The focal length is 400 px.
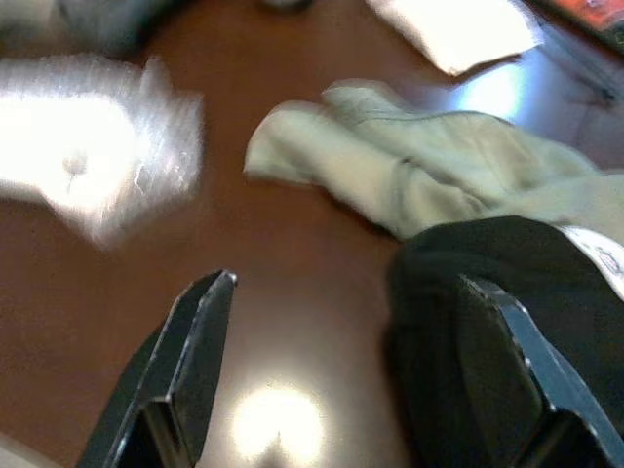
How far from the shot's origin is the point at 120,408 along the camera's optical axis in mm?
64

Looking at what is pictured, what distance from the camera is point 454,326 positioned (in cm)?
11.2

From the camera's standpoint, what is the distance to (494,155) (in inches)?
10.40

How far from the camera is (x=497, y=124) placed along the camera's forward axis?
0.27 meters

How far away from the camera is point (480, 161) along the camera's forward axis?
26.6 cm

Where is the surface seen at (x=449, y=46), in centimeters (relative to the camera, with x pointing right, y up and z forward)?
(12.8, 17.6, 37.3)

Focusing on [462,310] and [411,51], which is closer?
[462,310]

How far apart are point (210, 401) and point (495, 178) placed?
233mm

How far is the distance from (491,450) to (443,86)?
34.3cm

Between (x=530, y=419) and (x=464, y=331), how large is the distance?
0.03 meters

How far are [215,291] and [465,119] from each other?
9.78 inches

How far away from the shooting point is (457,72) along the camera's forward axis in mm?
369

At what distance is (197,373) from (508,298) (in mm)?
67

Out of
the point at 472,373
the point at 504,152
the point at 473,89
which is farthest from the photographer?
the point at 473,89

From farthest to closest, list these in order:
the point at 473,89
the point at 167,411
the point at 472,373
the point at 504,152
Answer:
the point at 473,89, the point at 504,152, the point at 472,373, the point at 167,411

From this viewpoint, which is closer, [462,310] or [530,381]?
[530,381]

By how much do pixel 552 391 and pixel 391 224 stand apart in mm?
194

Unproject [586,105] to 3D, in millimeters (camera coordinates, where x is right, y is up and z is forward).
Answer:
(247, 115, 358)

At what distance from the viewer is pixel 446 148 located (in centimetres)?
27.4

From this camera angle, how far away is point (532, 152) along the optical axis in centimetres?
26.1

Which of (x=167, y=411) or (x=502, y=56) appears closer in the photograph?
(x=167, y=411)

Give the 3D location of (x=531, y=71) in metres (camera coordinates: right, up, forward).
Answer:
(0.207, 0.153, 0.376)

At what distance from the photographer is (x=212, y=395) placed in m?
0.09
